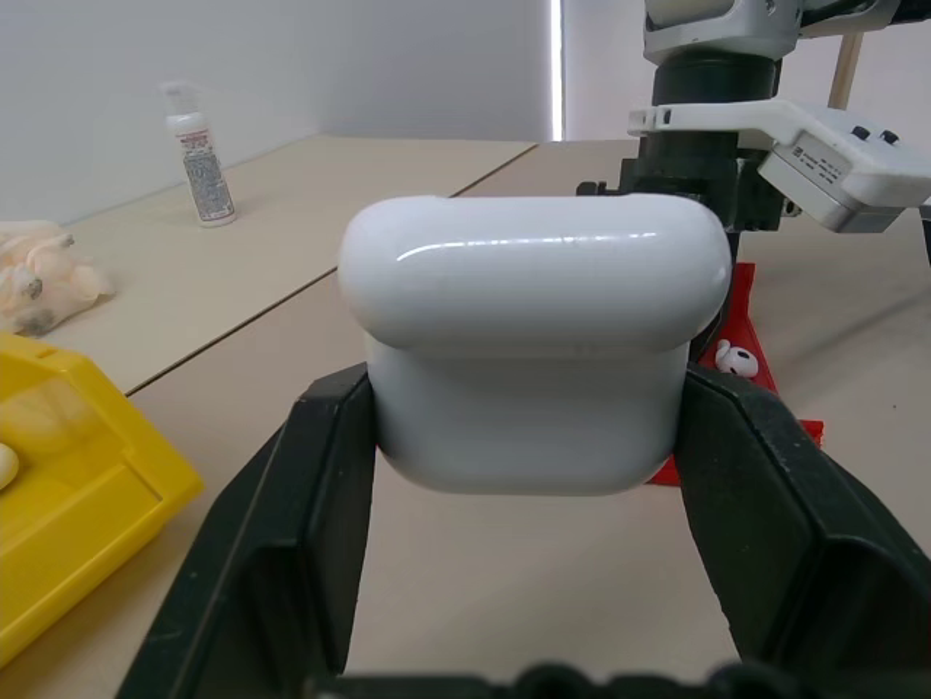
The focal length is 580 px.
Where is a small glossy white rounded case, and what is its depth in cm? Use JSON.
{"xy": [531, 324], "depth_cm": 7.4}
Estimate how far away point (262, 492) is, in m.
0.065
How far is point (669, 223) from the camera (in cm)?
7.3
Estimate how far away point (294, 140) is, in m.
0.851
